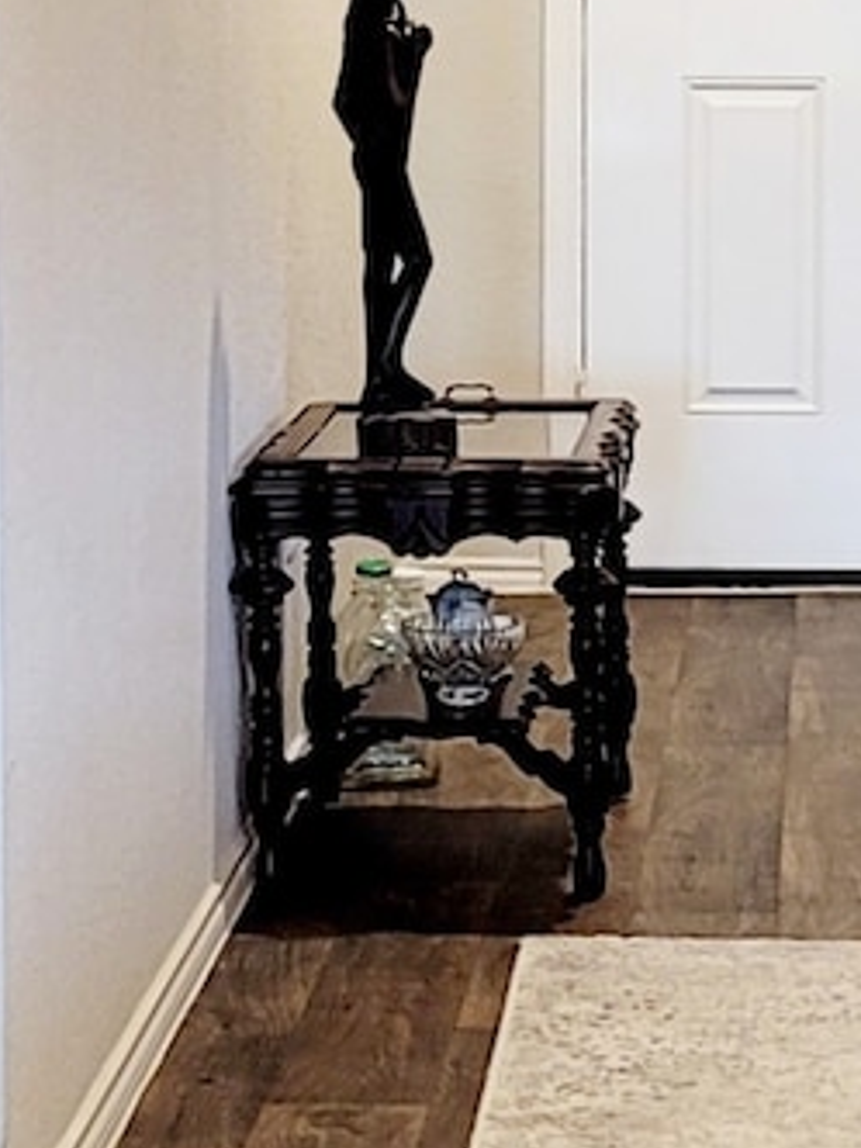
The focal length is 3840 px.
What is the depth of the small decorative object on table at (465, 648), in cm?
460.2
